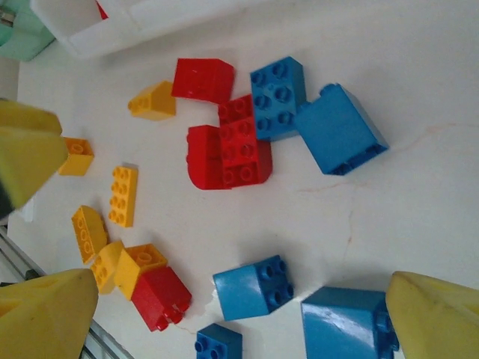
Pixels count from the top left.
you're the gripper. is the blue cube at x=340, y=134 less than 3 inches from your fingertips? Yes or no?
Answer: no
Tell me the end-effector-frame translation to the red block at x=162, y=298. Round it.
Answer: Go 3 inches left, 5 inches down and 4 inches forward.
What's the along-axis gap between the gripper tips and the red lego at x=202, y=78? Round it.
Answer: Around 7 inches forward.
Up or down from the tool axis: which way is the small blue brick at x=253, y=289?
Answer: Shift down.
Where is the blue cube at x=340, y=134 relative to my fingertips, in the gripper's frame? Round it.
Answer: The fingertips will meet the blue cube at x=340, y=134 after a gripper-frame move of 2 inches right, 1 inch up and 3 inches forward.
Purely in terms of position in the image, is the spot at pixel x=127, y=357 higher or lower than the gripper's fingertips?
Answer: In the image, the spot at pixel x=127, y=357 appears lower than the gripper's fingertips.
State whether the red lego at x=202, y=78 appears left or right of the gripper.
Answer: Left, no doubt.
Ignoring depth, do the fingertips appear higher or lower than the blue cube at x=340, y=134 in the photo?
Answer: In the photo, the fingertips appear lower than the blue cube at x=340, y=134.
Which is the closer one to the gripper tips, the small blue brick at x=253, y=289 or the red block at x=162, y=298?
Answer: Closest is the small blue brick.
